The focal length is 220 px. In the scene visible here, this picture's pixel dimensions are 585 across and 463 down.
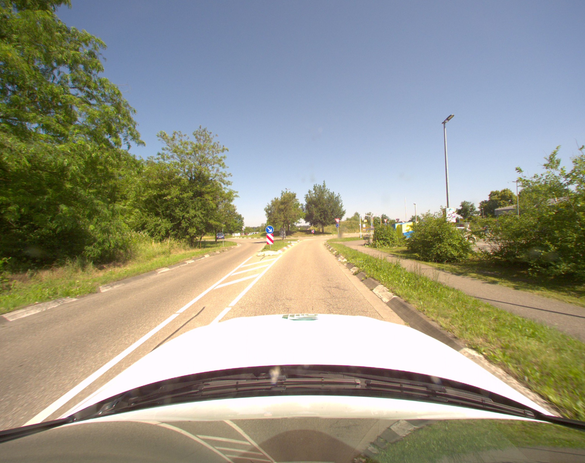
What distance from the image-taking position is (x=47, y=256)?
10396 millimetres

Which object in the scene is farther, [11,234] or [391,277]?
[11,234]

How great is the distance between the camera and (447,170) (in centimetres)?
1304

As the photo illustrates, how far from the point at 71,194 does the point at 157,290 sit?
21.1 feet

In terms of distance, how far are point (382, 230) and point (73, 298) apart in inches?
872

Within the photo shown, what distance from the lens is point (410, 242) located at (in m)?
15.8

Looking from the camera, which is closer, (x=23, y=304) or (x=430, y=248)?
(x=23, y=304)

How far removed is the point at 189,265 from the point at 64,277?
456cm

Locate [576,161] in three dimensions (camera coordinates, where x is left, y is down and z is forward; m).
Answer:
(-8.91, -2.18, 6.70)

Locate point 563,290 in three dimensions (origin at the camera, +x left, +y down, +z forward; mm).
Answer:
(-7332, 1561, 5809)

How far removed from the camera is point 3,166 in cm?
906

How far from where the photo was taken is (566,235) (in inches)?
248

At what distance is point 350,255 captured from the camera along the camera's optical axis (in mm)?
11808

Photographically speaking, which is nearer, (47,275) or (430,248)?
(47,275)

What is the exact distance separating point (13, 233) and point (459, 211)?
3510 inches

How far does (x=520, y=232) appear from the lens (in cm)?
807

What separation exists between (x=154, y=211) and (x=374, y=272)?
2128 centimetres

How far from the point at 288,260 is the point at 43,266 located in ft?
33.5

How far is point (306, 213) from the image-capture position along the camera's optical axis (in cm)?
4644

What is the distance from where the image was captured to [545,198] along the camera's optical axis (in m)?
7.41

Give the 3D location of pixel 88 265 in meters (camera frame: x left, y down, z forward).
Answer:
(8.43, 1.39, 9.30)

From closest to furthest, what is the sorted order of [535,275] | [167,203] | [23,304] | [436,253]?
[23,304] < [535,275] < [436,253] < [167,203]

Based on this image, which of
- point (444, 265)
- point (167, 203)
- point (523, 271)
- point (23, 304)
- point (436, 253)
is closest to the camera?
point (23, 304)
